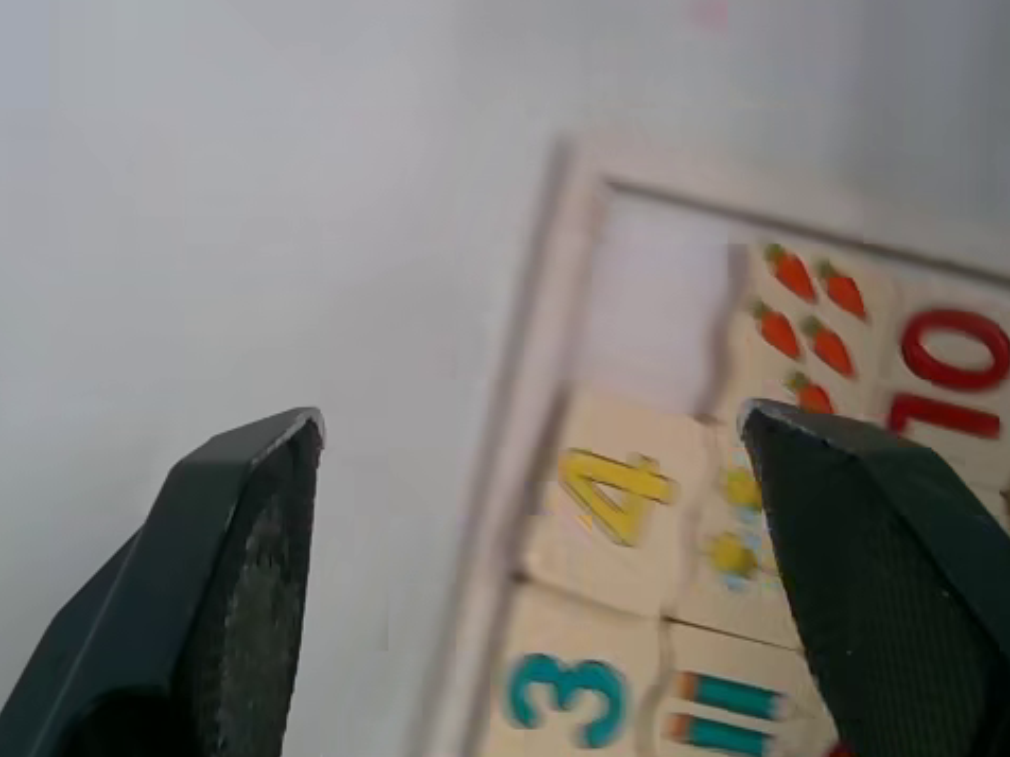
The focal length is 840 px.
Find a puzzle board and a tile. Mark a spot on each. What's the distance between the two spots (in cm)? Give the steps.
Puzzle board: pixel (622, 700), depth ≈ 14.5 cm
Tile: pixel (576, 669), depth ≈ 14.6 cm
Offset in the image plane ≈ 1.0 cm
Depth offset = 14.6 - 14.5 = 0.1 cm
Total distance = √(offset in the image plane² + depth offset²) = √(1.0² + 0.1²) = 1.0 cm
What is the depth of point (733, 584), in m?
0.148
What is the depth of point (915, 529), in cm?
6.5
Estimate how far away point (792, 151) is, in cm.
16.3
